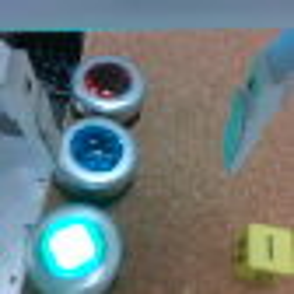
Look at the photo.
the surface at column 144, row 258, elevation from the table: 0 inches
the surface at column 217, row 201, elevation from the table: 0 inches
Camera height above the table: 12 inches
